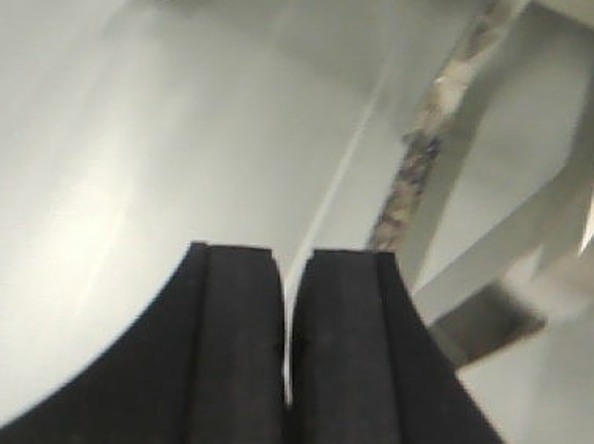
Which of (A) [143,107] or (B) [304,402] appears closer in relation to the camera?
(B) [304,402]

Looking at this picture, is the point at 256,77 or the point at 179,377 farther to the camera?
the point at 256,77

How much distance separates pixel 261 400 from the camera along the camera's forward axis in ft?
0.306

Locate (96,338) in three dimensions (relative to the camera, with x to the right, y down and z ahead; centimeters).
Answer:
(-25.3, 14.6, 100.7)

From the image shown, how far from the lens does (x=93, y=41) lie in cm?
114.0

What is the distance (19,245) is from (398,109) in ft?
1.785

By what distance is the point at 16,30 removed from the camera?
3.678ft

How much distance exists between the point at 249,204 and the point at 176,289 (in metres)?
0.953

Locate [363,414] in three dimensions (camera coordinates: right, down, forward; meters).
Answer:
(0.007, 0.021, 0.091)

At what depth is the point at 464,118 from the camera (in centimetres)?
118.9

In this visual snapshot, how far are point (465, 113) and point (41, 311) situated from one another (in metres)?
0.669

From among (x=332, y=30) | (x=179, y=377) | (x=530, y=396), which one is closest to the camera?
(x=179, y=377)

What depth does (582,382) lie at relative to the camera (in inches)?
41.26

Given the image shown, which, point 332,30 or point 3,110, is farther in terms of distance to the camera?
point 332,30

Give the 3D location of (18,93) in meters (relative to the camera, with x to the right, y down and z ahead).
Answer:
(-0.395, -0.182, 1.086)

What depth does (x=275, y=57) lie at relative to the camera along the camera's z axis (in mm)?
1168

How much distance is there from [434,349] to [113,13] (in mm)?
1145

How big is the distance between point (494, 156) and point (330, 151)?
23.8 centimetres

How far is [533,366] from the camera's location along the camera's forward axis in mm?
1057

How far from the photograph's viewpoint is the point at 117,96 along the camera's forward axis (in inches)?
43.39

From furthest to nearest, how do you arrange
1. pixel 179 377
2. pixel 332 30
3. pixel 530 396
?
pixel 332 30
pixel 530 396
pixel 179 377

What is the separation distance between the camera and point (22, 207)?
1027mm

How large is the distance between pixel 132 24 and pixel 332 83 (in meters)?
0.317
